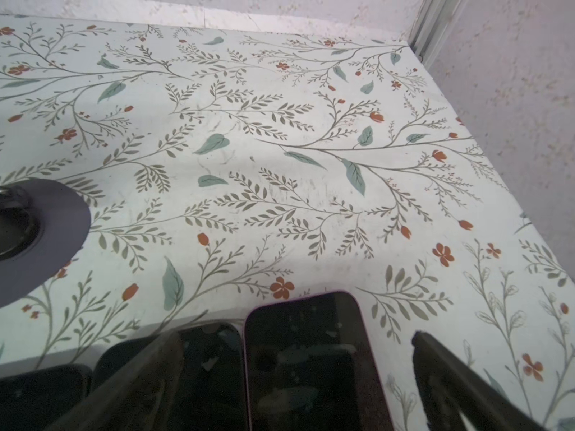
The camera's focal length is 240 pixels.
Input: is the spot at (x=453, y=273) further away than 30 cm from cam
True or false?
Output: False
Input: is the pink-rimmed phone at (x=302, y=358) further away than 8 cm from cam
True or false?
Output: True
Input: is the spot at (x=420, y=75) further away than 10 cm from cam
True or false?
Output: True
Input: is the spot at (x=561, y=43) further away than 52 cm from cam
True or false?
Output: False
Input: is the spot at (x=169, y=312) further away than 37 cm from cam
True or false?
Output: False
